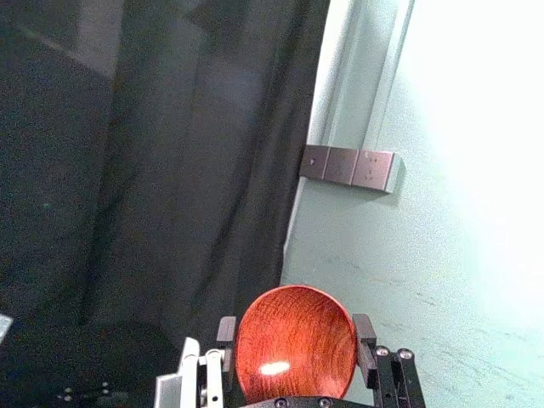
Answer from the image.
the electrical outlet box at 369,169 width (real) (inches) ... 3.3
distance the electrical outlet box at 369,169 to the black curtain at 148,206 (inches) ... 20.9
